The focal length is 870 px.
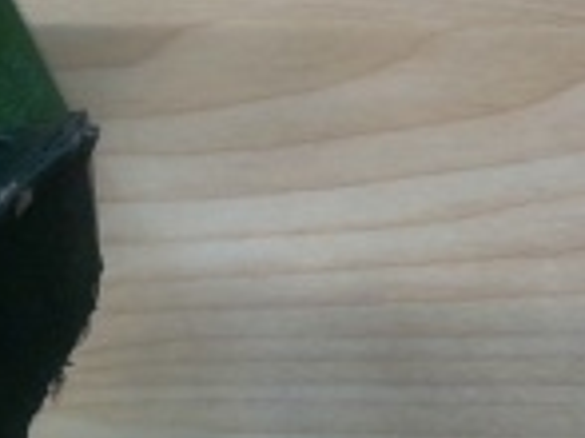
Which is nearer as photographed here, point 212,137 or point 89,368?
point 89,368

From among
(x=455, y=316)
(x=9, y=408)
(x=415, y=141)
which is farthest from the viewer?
(x=415, y=141)

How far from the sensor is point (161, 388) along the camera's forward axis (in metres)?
0.135

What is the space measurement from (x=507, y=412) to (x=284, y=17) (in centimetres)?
9.5

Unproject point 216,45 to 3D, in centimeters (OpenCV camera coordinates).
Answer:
(-1.5, -3.6, 17.8)

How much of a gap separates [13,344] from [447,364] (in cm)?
7.0

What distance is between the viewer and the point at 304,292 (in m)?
0.141

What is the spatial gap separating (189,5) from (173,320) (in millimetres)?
77

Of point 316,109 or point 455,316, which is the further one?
point 316,109

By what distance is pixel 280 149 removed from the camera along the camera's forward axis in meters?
0.159

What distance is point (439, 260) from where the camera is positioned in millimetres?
140

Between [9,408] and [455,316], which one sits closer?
[9,408]

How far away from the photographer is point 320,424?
128mm

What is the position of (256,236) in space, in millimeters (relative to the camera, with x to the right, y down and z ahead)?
(-6, 3, 149)

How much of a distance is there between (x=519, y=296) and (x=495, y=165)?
0.026 meters

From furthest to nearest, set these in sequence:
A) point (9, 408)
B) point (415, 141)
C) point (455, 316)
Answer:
point (415, 141) → point (455, 316) → point (9, 408)

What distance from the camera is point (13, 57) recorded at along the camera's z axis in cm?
13.5

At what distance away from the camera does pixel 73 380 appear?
0.452ft

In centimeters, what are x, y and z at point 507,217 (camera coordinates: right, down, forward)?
(3.6, 0.0, 14.3)

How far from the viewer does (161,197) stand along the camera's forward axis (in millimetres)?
157

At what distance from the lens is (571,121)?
0.502 feet

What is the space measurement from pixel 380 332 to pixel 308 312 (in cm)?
1.2

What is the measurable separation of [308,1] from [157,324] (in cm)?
7.9
